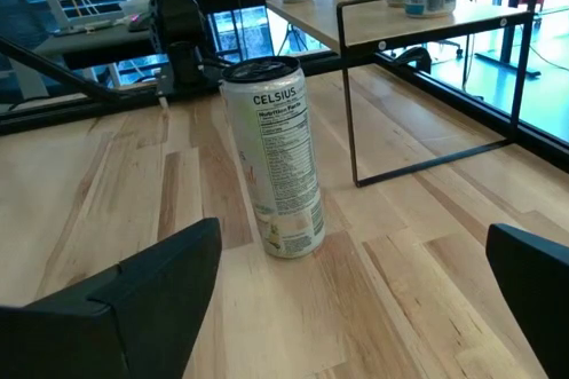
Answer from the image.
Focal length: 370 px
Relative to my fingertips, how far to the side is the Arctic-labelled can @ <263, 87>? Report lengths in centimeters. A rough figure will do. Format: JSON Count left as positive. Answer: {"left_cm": 5}
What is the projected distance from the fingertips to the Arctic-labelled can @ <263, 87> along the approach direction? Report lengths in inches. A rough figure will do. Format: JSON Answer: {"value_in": 6}
